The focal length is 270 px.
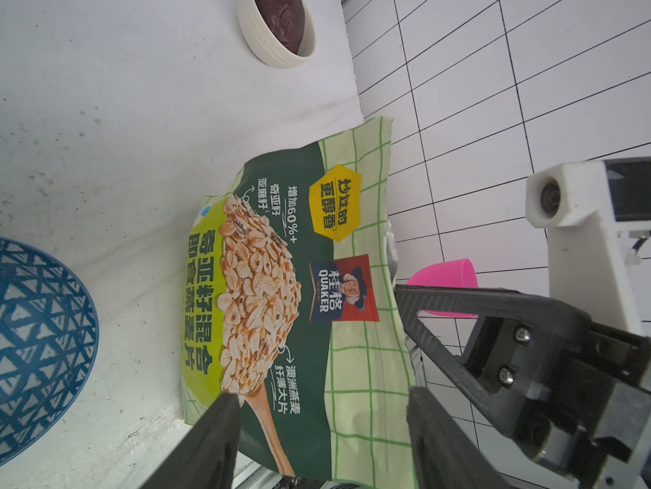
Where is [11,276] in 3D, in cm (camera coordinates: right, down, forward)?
(-19.7, 1.9, 16.2)

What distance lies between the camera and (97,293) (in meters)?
0.211

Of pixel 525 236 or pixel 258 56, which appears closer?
pixel 258 56

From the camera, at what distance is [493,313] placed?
5.54 inches

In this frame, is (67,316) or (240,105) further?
(240,105)

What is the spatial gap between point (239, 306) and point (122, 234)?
130 millimetres

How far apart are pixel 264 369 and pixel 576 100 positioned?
55.4cm

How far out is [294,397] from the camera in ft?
0.568

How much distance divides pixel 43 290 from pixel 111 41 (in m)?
0.217

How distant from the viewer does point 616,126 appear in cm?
40.4

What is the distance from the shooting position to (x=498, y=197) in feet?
1.646

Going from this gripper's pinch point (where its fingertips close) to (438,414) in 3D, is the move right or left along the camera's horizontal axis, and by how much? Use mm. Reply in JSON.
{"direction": "right", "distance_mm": 36}

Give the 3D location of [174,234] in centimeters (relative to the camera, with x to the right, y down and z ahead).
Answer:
(-14.8, -0.8, 26.2)

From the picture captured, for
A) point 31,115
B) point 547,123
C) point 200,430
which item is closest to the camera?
point 200,430

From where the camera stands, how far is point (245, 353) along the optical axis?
7.41 inches

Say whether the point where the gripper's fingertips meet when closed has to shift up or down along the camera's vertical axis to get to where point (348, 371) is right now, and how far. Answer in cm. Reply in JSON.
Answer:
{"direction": "down", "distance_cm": 2.1}

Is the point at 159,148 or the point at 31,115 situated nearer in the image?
the point at 31,115

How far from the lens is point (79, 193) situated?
8.34 inches

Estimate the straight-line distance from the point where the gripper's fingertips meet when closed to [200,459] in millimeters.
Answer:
40

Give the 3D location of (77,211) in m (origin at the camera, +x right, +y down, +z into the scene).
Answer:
(-0.198, -0.025, 0.209)

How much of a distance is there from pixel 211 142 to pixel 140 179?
0.090 meters

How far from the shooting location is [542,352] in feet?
0.415

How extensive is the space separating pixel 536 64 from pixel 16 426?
0.694 metres

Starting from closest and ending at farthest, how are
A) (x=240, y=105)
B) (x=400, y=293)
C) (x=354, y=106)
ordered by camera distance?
(x=400, y=293) → (x=240, y=105) → (x=354, y=106)

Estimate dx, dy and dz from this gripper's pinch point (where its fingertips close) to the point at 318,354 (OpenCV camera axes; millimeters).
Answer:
(0, 15, 78)

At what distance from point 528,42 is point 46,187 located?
2.125 ft

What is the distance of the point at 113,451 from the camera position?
0.204 metres
